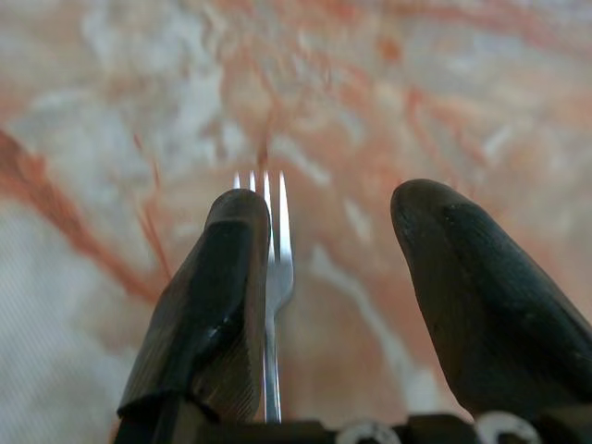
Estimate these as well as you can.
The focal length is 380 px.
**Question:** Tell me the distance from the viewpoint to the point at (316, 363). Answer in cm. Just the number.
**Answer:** 13.4

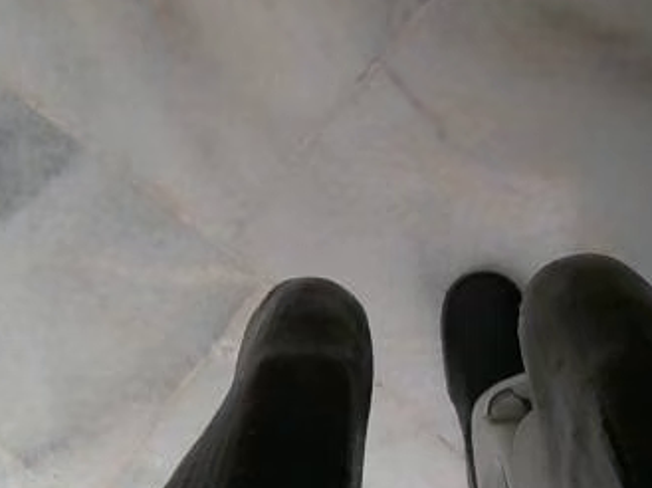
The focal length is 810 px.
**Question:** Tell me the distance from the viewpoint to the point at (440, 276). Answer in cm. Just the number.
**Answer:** 63.8

